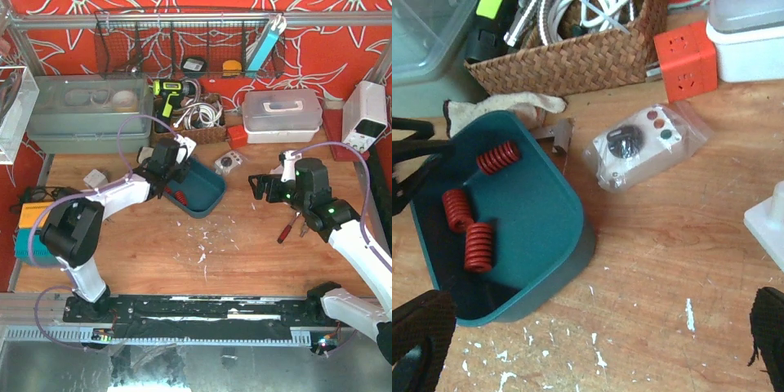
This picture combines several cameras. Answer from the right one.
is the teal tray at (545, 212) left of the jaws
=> Yes.
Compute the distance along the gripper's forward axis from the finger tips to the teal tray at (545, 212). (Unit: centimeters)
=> 25.5 cm.
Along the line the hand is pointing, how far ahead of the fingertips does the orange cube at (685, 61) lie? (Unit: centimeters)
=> 29.9 cm.
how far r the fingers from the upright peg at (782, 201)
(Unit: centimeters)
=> 19.4 cm.
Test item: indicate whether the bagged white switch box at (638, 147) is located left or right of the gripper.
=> Right.
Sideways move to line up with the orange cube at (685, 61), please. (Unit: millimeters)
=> 87 mm to the right.
